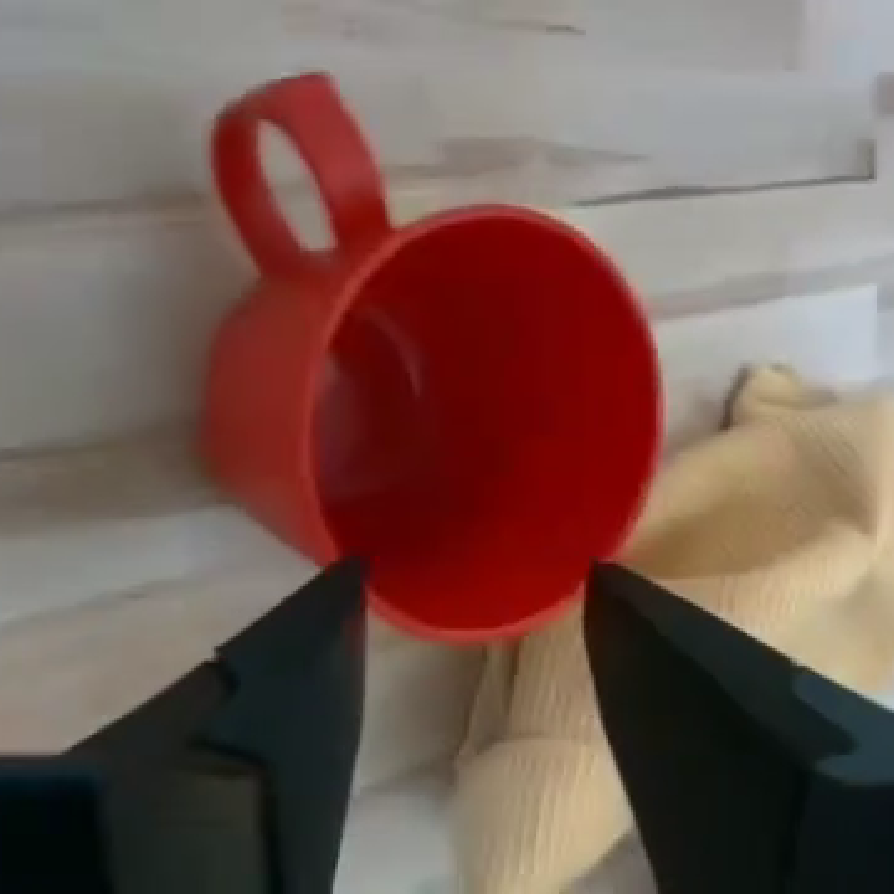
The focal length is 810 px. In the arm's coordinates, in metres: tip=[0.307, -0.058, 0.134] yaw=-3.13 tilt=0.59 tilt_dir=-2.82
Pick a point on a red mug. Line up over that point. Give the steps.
Red mug: at (438, 408)
Where the gripper would land: (169, 449)
Offset right in the picture ≈ 0.075 m
Offset up in the picture ≈ 0.009 m
Picture right, in the arm's axes = (cos(yaw), sin(yaw)) = (cos(-3.13), sin(-3.13)) = (-1.000, -0.012)
Picture up, in the arm's axes = (-sin(yaw), cos(yaw)) = (0.012, -1.000)
Move = offset right · picture right + offset up · picture up = 0.075 · (-1.000, -0.012) + 0.009 · (0.012, -1.000) = (-0.075, -0.010) m
Goal = tip + move = (0.307, -0.058) + (-0.075, -0.010) = (0.232, -0.068) m
Distance to move = √((-0.075)² + (-0.010)²) = 0.076 m
Lined up to begin with (within 0.02 m)? 0.076 ≥ 0.02, so no
